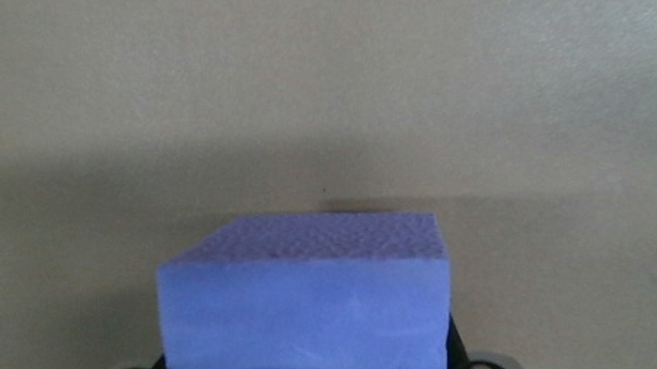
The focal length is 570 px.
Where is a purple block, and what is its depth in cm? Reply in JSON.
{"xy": [305, 324], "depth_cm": 11.1}
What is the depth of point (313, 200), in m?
0.209
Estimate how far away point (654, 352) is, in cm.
20.0
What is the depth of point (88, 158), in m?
0.216
